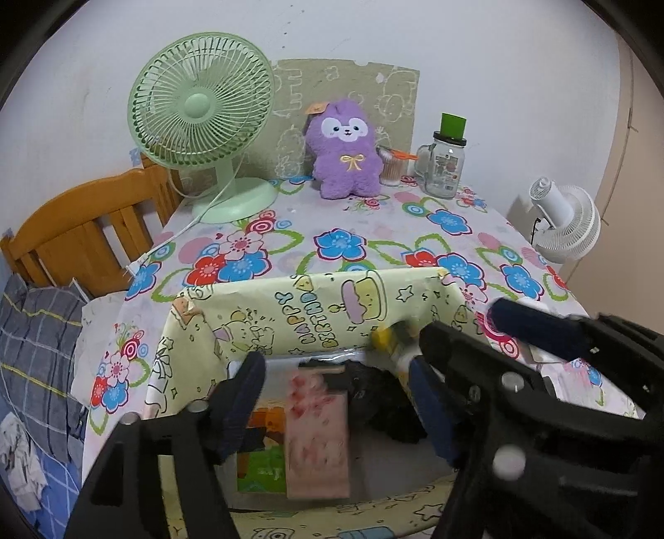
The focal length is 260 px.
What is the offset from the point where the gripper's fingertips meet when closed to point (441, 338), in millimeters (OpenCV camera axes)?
(42, -16, -38)

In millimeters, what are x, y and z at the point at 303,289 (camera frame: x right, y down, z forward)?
(-21, 0, 168)

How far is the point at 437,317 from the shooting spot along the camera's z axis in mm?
180

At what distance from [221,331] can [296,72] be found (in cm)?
52.5

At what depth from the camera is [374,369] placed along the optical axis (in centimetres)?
18.8

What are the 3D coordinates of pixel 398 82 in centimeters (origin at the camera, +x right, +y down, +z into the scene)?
(14.5, -46.9, 42.4)

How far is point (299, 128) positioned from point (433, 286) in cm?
48.6

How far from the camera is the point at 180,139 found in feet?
0.84

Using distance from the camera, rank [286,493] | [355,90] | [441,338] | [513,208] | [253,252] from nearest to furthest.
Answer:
[441,338] < [286,493] < [253,252] < [355,90] < [513,208]

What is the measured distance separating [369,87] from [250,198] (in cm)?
36.4

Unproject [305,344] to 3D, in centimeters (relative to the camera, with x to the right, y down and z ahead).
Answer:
(-2.4, 4.4, 20.2)

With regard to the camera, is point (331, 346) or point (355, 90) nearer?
point (331, 346)

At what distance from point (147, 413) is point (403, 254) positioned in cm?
33.9

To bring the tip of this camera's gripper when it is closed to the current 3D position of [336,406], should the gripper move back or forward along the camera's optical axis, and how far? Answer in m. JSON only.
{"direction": "forward", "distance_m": 0.030}

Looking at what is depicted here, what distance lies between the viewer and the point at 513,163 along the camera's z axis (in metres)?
0.59

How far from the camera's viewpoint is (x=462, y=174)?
2.020ft

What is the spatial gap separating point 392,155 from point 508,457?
0.54 metres

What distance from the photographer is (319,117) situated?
420 mm

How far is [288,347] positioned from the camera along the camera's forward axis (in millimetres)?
202

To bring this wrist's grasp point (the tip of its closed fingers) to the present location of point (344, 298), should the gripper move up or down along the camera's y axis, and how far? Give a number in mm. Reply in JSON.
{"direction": "up", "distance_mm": 29}

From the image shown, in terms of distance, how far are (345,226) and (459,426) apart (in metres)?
0.36

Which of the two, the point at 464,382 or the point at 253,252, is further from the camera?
the point at 253,252

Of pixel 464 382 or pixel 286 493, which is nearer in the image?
pixel 464 382

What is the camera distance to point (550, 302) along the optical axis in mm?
287

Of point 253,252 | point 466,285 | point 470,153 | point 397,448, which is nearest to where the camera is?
point 397,448

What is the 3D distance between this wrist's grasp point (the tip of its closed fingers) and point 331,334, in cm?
6.8

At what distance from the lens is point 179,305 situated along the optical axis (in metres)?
0.15
